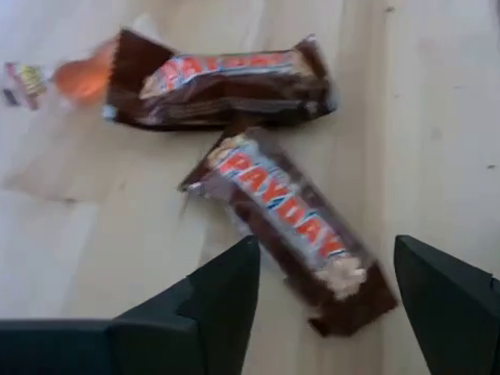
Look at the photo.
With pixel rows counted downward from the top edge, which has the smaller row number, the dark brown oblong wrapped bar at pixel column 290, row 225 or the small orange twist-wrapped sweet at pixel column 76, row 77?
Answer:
The small orange twist-wrapped sweet
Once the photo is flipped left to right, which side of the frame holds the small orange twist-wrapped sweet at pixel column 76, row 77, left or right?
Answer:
Right
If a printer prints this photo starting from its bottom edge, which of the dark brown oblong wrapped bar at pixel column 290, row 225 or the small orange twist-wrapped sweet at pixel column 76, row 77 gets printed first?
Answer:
The dark brown oblong wrapped bar
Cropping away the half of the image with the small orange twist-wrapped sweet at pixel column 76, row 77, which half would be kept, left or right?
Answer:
Right
